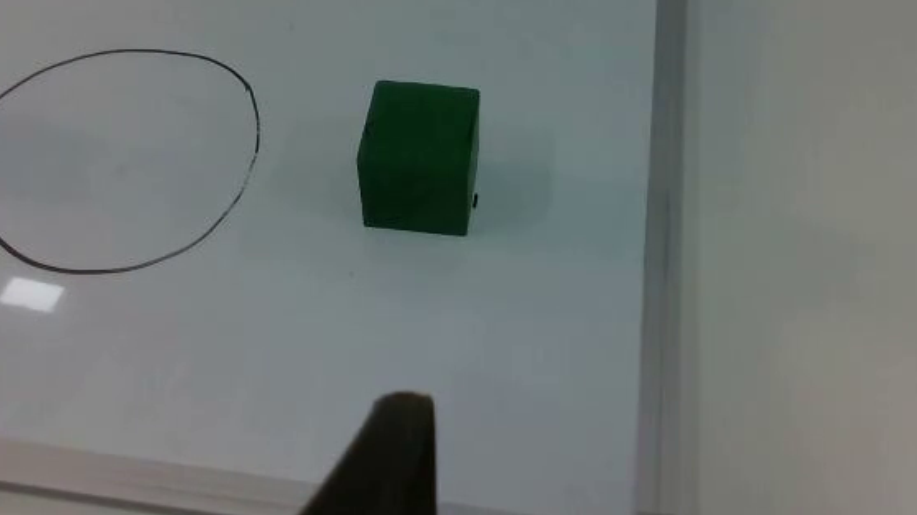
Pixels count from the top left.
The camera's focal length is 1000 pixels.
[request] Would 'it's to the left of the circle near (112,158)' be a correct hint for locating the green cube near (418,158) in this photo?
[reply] no
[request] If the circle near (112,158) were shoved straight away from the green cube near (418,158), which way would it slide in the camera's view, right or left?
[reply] left
